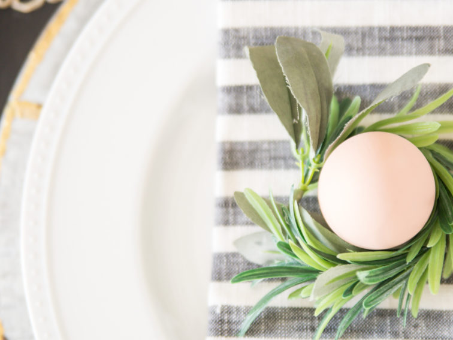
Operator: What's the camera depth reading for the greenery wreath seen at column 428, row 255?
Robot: 0.204 metres.
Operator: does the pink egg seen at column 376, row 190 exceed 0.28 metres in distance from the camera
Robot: No.
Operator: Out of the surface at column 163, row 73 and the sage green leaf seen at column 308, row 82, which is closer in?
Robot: The sage green leaf seen at column 308, row 82.
